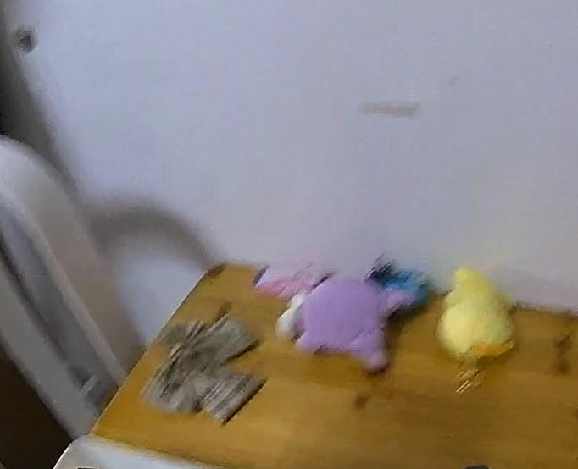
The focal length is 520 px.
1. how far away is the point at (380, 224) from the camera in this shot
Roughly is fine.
~63 cm
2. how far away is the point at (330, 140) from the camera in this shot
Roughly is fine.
~60 cm
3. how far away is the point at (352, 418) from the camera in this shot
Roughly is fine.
~50 cm
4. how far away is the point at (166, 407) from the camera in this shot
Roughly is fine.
~52 cm
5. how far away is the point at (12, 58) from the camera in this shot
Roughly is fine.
~70 cm
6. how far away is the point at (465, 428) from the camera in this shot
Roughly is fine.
~46 cm
